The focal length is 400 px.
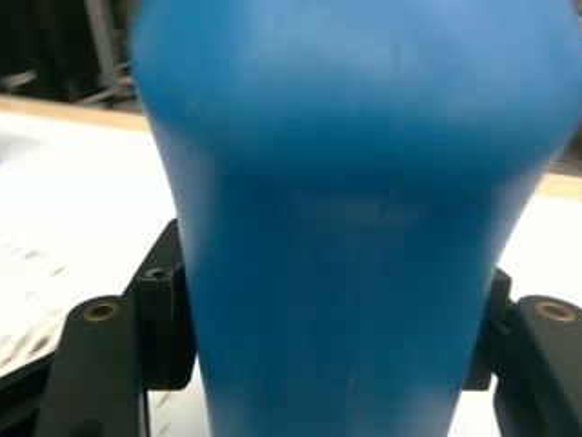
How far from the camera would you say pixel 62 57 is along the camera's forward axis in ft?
5.62

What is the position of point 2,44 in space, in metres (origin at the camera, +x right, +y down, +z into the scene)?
(-1.063, -0.642, 1.377)

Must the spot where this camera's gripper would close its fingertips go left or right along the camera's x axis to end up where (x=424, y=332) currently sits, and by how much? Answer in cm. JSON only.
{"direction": "right", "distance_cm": 1.8}

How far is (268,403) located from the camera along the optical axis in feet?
0.22

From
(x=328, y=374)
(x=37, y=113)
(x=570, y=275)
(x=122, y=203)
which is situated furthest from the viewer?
(x=37, y=113)

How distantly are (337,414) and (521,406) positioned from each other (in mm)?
30

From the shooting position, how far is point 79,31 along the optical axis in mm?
2058

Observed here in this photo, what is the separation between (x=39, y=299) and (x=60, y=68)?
1787mm

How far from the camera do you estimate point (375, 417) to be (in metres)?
0.07

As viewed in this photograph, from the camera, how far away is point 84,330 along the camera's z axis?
64 mm

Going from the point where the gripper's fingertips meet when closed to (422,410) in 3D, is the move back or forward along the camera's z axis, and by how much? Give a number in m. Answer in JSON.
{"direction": "back", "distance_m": 0.041}

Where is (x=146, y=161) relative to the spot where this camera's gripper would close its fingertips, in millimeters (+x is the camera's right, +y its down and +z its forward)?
(-145, -65, 270)

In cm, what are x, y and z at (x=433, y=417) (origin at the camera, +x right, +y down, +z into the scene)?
(2.7, 3.7, 7.5)

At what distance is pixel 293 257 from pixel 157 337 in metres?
0.04

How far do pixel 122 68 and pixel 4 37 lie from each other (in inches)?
41.51

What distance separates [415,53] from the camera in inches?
1.52

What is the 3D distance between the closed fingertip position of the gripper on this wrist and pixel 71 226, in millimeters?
241

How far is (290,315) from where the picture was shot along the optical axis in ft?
0.18

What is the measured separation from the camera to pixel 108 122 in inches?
18.86

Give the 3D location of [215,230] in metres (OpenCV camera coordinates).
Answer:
(-0.010, 0.002, 0.051)

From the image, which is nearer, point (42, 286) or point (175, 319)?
point (175, 319)

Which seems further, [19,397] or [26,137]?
[26,137]

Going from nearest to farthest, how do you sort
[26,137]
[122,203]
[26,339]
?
[26,339] < [122,203] < [26,137]

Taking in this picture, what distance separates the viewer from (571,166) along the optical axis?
1880mm

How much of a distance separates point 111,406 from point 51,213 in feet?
1.00

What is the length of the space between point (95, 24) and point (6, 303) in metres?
2.43

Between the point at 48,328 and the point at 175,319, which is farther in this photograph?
the point at 48,328
